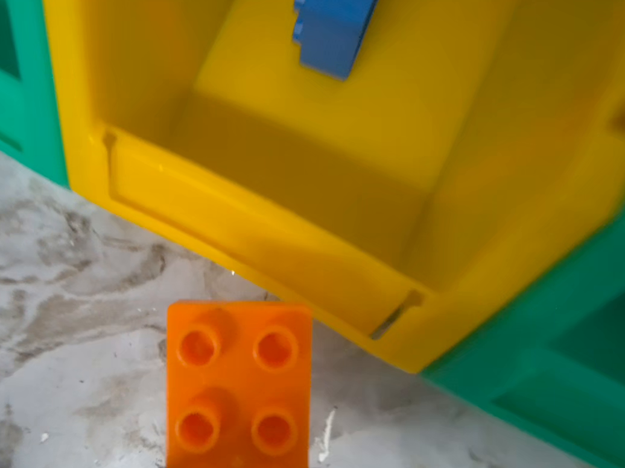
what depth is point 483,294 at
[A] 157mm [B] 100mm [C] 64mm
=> B
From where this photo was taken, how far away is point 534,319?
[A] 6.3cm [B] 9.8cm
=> B
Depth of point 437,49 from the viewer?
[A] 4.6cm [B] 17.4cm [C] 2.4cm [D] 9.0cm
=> B
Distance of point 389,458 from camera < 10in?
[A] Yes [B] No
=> A
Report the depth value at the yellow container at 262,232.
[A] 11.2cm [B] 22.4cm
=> A
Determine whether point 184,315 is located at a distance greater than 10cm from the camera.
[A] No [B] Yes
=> A
